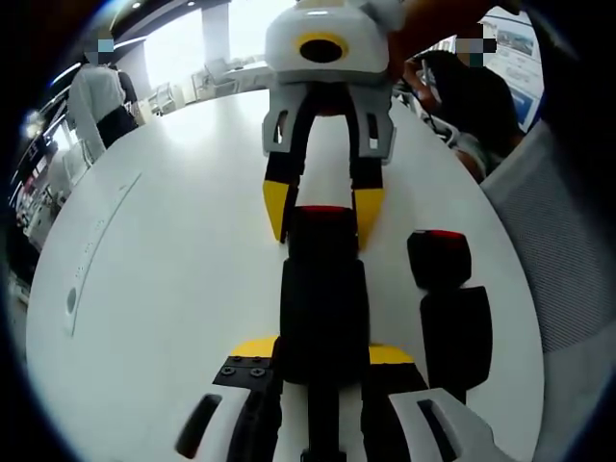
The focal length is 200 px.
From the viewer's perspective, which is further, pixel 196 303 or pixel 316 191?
pixel 316 191

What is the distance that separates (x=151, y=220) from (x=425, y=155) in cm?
38.5

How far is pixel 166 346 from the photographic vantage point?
0.353 feet

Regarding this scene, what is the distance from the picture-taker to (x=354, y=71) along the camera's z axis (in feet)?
0.323

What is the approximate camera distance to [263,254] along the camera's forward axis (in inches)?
6.15

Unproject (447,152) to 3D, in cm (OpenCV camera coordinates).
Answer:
(23.3, -16.6, 28.4)

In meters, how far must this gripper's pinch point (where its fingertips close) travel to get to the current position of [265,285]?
0.057

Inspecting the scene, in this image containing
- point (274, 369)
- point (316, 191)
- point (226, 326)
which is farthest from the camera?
point (316, 191)

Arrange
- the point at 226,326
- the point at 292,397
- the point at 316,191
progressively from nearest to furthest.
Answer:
1. the point at 292,397
2. the point at 226,326
3. the point at 316,191

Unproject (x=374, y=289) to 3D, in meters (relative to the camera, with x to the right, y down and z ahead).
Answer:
(0.042, 0.033, 0.143)

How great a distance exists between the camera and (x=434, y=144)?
0.295 meters

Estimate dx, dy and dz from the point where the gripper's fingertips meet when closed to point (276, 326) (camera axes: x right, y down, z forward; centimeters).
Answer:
(-3.0, -0.4, 1.0)

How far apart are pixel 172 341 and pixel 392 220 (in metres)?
0.213

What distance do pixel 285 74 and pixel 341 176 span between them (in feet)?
0.415

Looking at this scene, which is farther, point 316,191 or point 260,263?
point 316,191

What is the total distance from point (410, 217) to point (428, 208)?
32 mm

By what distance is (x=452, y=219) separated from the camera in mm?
188

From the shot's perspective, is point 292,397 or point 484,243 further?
point 484,243

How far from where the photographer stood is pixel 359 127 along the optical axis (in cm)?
12.8

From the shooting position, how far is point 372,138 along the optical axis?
0.134 metres

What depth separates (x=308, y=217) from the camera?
148mm

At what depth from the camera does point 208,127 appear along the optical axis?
30.9 cm

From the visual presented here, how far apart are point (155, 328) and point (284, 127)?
189 mm

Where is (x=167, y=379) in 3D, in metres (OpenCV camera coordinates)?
(-0.109, 0.099, 0.094)

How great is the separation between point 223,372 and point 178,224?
0.536ft

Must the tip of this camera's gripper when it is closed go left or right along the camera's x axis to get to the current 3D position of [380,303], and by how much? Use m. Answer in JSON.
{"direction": "right", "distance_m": 0.042}

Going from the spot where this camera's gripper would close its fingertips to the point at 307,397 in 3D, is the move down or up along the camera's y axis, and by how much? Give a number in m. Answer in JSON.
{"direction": "down", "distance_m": 0.036}
